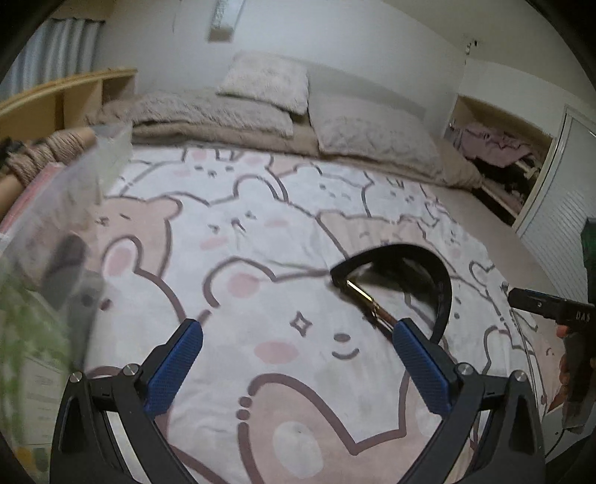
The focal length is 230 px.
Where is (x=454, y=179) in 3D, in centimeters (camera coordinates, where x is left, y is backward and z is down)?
(-83.1, -94.4, -39.9)

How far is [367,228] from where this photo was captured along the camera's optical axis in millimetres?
502

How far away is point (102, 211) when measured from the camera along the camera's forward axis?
1.156ft

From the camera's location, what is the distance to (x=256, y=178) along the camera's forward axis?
1.829 feet

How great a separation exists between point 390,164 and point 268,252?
776 millimetres

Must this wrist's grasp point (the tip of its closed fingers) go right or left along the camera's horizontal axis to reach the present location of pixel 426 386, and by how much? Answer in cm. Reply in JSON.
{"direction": "right", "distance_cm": 5.2}

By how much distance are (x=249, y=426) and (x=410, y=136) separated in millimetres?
1179

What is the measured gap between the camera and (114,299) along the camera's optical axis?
0.236 meters

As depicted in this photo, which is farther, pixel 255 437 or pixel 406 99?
pixel 406 99

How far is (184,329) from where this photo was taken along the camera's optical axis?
94mm

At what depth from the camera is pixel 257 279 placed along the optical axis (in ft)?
1.057

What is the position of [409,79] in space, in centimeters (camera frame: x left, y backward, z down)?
(-69.0, -95.4, -106.5)

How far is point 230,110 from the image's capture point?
2.275 ft

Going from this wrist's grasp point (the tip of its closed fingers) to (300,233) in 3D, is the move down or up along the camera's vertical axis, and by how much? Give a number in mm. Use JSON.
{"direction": "up", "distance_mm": 76}

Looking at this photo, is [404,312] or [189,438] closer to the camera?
[189,438]

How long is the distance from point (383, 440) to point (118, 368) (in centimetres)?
30.1

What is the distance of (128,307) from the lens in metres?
0.235

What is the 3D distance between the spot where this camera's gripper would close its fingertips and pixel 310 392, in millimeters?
141

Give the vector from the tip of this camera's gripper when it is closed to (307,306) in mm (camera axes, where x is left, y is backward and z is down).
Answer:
(-16, -173, 35)

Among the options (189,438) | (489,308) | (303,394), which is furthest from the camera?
(489,308)

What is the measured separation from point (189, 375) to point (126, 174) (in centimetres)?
55.6

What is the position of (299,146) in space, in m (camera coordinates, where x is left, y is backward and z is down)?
(-0.013, -0.776, -0.398)

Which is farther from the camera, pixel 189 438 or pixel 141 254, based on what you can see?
pixel 141 254

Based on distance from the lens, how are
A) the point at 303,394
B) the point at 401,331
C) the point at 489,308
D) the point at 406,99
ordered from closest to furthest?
the point at 401,331 → the point at 303,394 → the point at 489,308 → the point at 406,99

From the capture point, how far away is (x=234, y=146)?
69.8cm

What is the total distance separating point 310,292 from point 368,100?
49.62 inches

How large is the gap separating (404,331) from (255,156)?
68.5 centimetres
